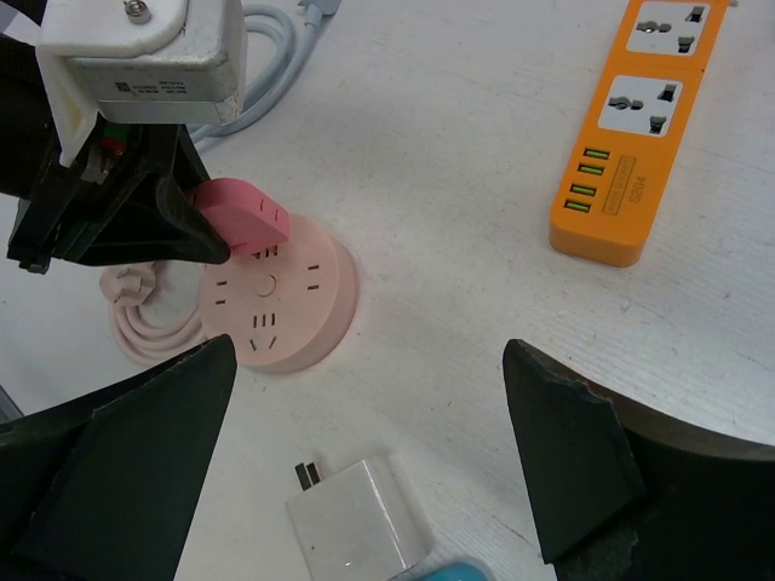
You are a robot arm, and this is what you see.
How should I move, left or right, to get my gripper in line with the orange power strip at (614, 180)?
Right, as far as I can tell.
